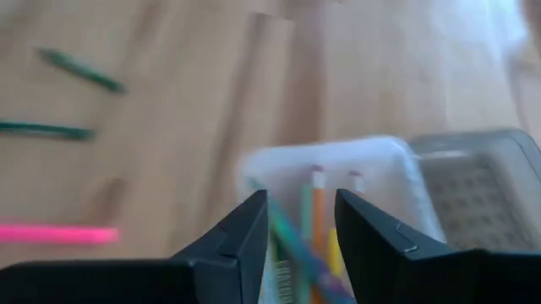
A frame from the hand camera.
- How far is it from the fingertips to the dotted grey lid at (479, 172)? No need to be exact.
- around 24cm
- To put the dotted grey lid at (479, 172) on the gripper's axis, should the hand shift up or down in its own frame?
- down
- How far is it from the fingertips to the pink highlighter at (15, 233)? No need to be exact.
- around 19cm
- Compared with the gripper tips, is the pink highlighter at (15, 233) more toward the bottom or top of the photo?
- bottom
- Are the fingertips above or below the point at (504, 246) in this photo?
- above
